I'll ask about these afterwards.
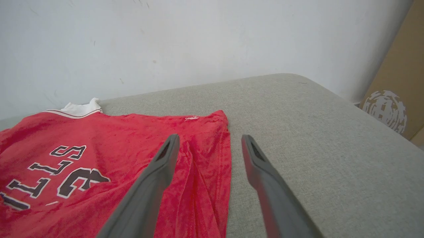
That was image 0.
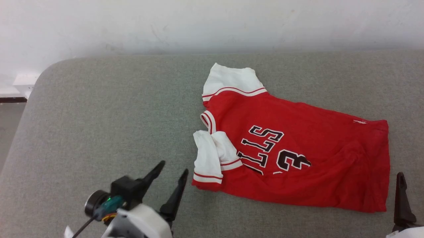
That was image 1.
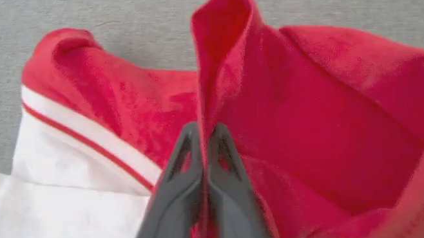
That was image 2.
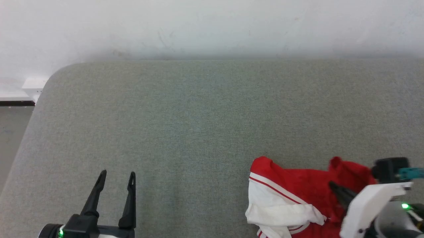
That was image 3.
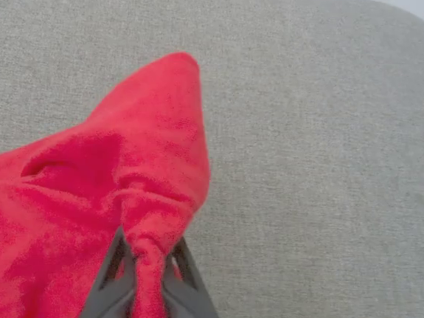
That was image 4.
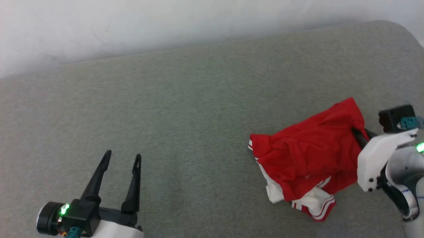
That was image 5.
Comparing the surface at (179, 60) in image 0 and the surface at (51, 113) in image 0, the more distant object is the surface at (179, 60) in image 0.
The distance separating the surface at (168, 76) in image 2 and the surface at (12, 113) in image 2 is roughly 135 mm.
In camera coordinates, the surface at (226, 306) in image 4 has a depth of 209 mm.
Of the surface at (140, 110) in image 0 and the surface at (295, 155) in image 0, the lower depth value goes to the surface at (295, 155) in image 0.
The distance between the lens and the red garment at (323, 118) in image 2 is 165 mm.
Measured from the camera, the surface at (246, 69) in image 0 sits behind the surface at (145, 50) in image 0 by 92 mm.
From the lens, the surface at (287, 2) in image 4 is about 385 mm away.
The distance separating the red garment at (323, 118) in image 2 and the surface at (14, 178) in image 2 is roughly 173 mm.
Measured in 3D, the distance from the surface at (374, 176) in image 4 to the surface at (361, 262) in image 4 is 71 mm.
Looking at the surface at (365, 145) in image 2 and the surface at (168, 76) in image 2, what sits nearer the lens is the surface at (365, 145) in image 2.
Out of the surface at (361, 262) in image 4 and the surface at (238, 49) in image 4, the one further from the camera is the surface at (238, 49) in image 4.
